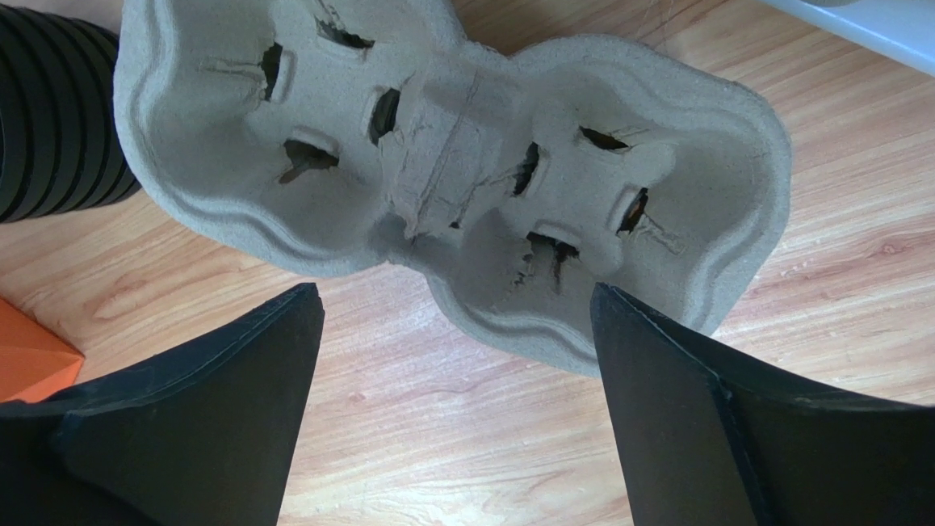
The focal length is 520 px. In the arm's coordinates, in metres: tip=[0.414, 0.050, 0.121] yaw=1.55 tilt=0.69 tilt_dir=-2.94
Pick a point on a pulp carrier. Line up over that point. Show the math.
Pulp carrier: pixel (456, 182)
Going straight down, the gripper lands at: (473, 268)
Gap right in the image ≈ -0.002 m
Gap up in the image ≈ 0.032 m
Image right, in the arm's axes = (cos(yaw), sin(yaw)) = (cos(1.55), sin(1.55)) = (0.021, 1.000)
Image up, in the arm's axes = (-sin(yaw), cos(yaw)) = (-1.000, 0.021)
Move = gap right · image right + gap up · image up = -0.002 · (0.021, 1.000) + 0.032 · (-1.000, 0.021) = (-0.032, -0.001) m
Target = tip + move = (0.414, 0.050) + (-0.032, -0.001) = (0.382, 0.049) m
Length of the move = √((-0.032)² + (-0.001)²) = 0.032 m
Lined up before moving (within 0.02 m)? 0.032 ≥ 0.02, so no
